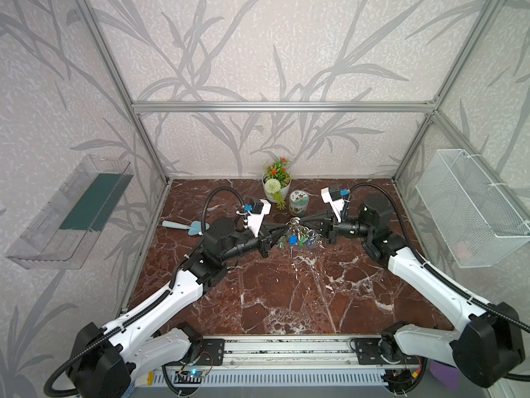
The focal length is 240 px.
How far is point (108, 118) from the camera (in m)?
0.864
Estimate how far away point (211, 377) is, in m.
0.713
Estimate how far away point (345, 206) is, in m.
0.626
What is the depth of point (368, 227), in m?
0.630
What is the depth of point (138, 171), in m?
1.065
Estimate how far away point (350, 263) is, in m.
0.948
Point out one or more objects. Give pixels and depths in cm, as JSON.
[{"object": "aluminium base rail", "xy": [253, 353], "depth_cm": 76.0}, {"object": "white wire mesh basket", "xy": [475, 236], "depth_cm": 78.4}, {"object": "green circuit board", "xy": [181, 376], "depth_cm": 73.0}, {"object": "round green tin can", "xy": [298, 199], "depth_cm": 104.0}, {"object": "potted flower plant", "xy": [276, 178], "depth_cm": 102.6}]
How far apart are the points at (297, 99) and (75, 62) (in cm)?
72.9
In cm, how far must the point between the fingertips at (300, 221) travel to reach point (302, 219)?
1.0
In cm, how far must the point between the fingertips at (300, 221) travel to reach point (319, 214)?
5.7
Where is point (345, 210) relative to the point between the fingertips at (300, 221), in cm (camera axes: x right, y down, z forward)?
10.8, -3.3, -6.0
